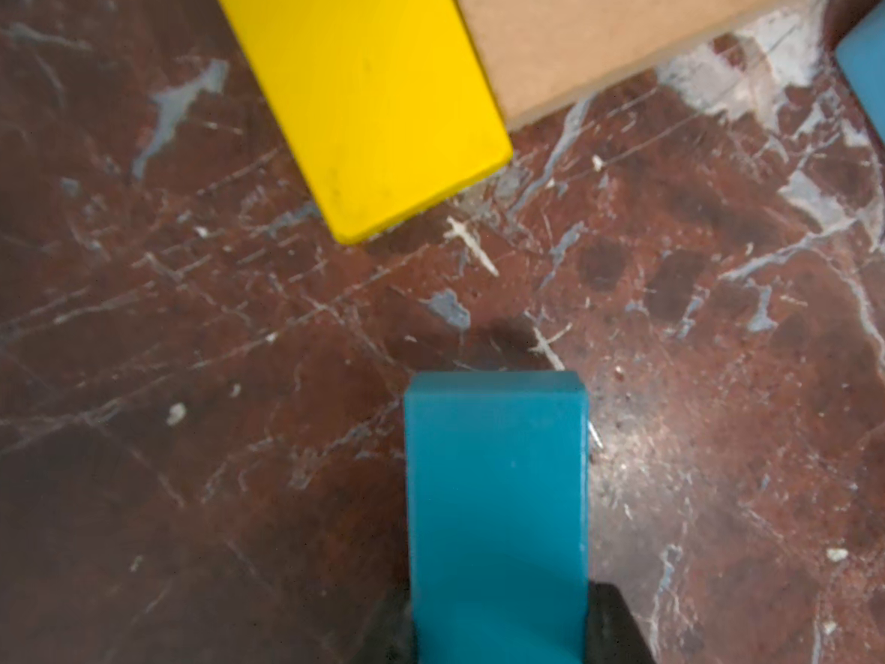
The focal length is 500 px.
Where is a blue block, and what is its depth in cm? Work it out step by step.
Pixel: (493, 428)
Endpoints: (411, 575), (586, 575)
Span in pixels = 586 - 411 = 175 px
Physical span ~ 2.8 cm
Depth = focal length * physical span / span in pixels = 500 * 2.8 / 175 = 8.0 cm
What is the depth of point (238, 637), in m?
0.09
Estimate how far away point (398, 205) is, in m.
0.07
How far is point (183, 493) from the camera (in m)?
0.09
